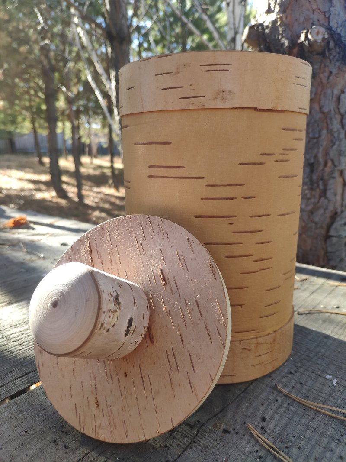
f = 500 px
Give your best guess for how wide the light wood knob top at (87,314) is.
Answer: 0.039 m
Quick one: is the round wooden lid at (164,344) under 0.08 m wide?
Answer: Nope
how wide would u say the cylindrical birch bark container at (225,178) is
Answer: 0.095 m
